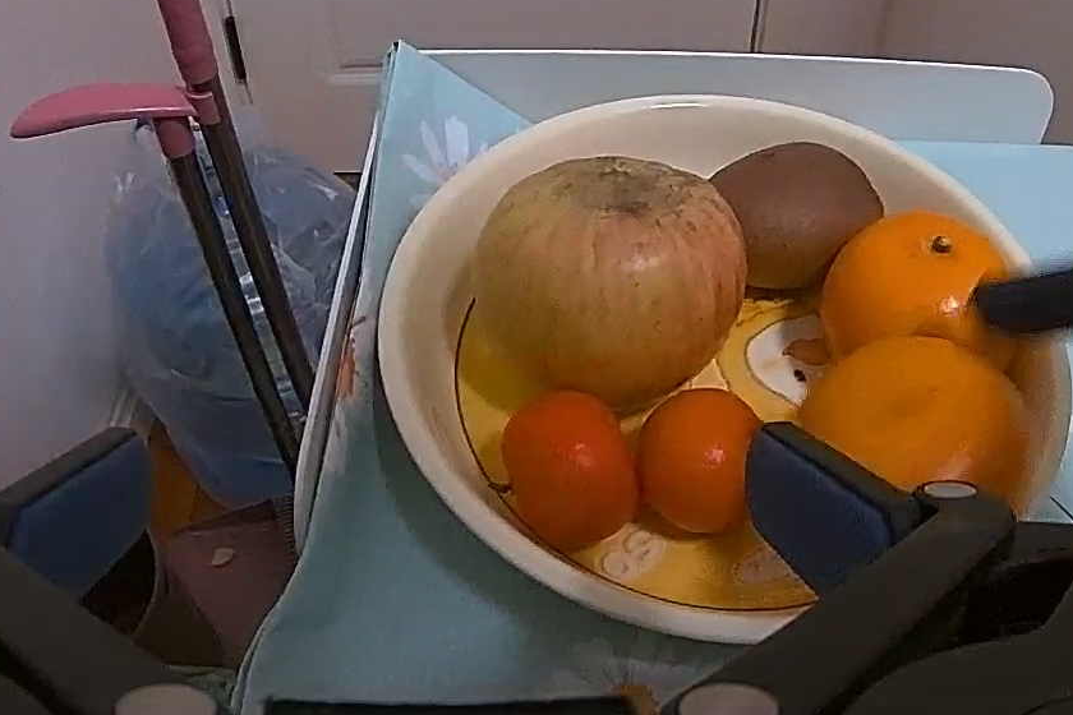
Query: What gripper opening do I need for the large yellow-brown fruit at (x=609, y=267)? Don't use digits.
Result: Sixty-nine millimetres.
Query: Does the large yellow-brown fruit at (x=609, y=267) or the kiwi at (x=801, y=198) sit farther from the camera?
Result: The kiwi.
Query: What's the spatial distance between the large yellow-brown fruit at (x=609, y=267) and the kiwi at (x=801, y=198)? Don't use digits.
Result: Ninety-three millimetres.
